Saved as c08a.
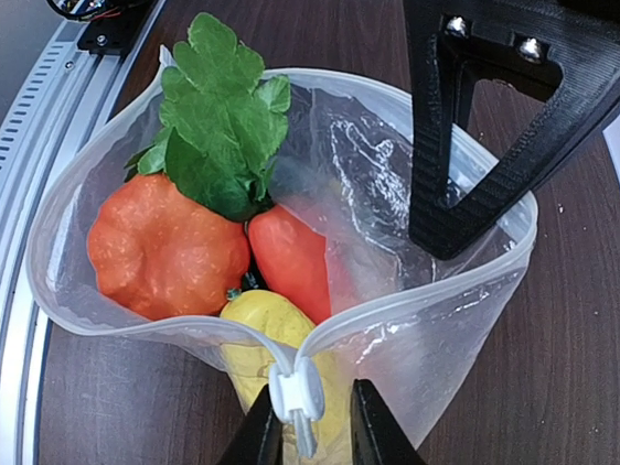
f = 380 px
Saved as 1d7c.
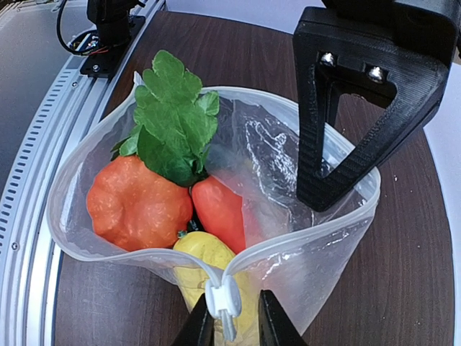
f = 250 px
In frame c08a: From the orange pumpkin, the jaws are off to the right as seen in the photo.
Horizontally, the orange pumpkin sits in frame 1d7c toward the left.
